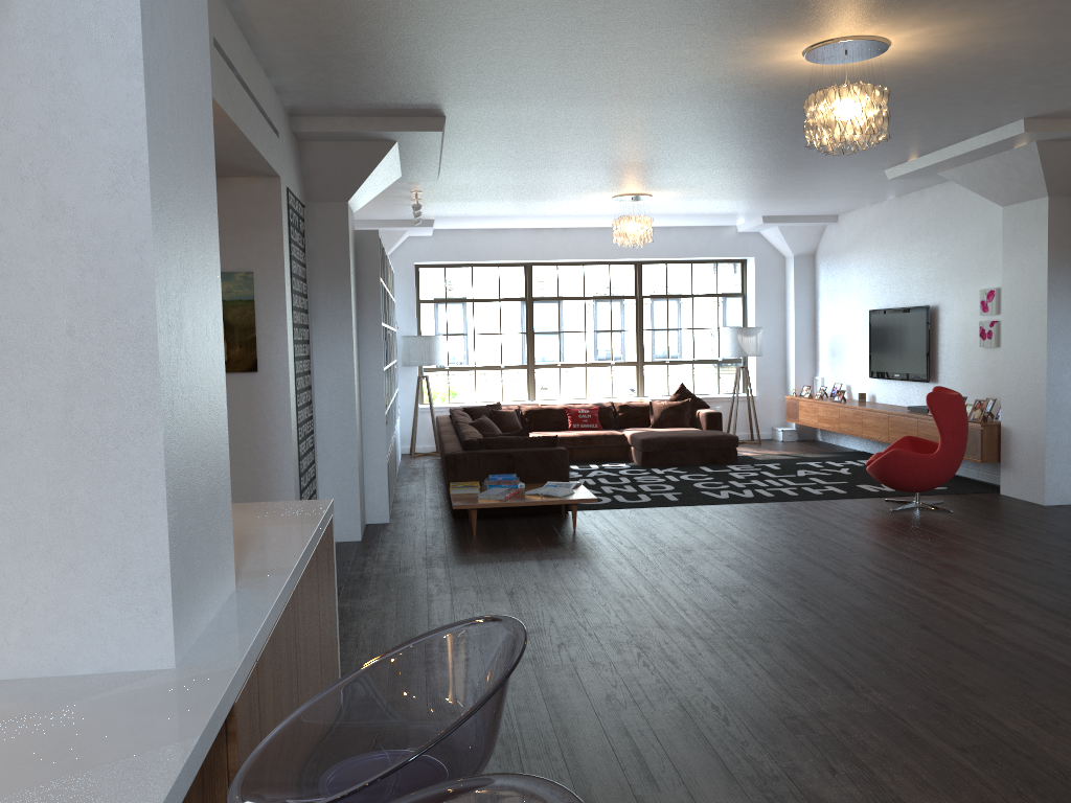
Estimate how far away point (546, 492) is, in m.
7.294
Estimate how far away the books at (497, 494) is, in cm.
727.5
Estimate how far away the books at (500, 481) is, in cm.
768.3
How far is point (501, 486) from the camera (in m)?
7.663
